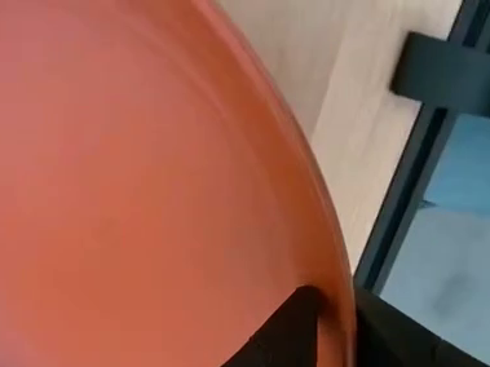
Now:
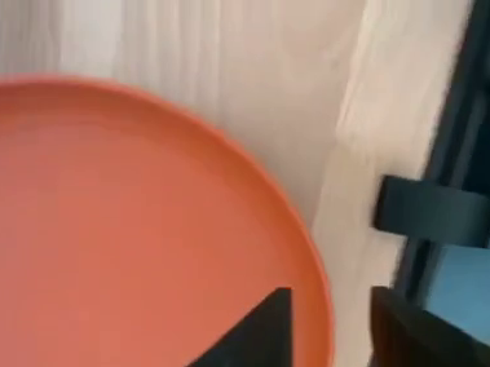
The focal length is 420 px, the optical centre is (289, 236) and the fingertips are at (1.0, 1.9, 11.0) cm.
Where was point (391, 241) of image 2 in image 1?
[405, 107]
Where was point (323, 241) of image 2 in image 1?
[338, 103]
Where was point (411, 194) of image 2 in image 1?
[434, 55]
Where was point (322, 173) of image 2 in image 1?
[343, 25]
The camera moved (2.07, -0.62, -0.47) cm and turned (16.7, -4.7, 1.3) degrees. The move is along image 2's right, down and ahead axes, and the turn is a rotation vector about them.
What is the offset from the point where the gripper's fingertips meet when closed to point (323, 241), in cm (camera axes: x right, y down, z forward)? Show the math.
Match in image 1: (338, 103)
Lens distortion: small
Corrected for the turn = (338, 103) rotated by (-16.7, 4.7, -1.3) degrees = (369, 227)
Shift in x = 369 - 323 = 46 px
Pixels from centre = 369 - 289 = 80 px
Depth = (focal length * move right - pixels from centre * move ahead) / shift = (420 * 2.07 - 80 * (-0.47)) / 46 = (869.4 - (-37.6)) / 46 = 907 / 46 = 19.7 cm
Right of the camera = (x - centre x) * depth / focal length = (323 - 289) * 19.7 / 420 = 1.6 cm
Down from the camera = (y - centre y) * depth / focal length = (241 - 236) * 19.7 / 420 = 0.2 cm
From the fingertips = (right, down, depth) - fingertips = (1.6, 0.2, 19.7) - (1.0, 1.9, 11.0) = (0.6, -1.7, 8.7) cm
Between the fingers? no
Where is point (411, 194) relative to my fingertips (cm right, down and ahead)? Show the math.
Match in image 1: (434, 55)
Lens distortion: small
Corrected for the turn = (434, 55) rotated by (-16.7, 4.7, -1.3) degrees = (458, 181)
Shift in x = 458 - 411 = 47 px
Pixels from centre = 458 - 289 = 169 px
Depth = (focal length * move right - pixels from centre * move ahead) / shift = (420 * 2.07 - 169 * (-0.47)) / 47 = (869.4 - (-79.43)) / 47 = 948.83 / 47 = 20.2 cm
Right of the camera = (x - centre x) * depth / focal length = (411 - 289) * 20.2 / 420 = 5.9 cm
Down from the camera = (y - centre y) * depth / focal length = (194 - 236) * 20.2 / 420 = -2.0 cm
From the fingertips = (right, down, depth) - fingertips = (5.9, -2.0, 20.2) - (1.0, 1.9, 11.0) = (4.9, -3.9, 9.2) cm
Between the fingers? no
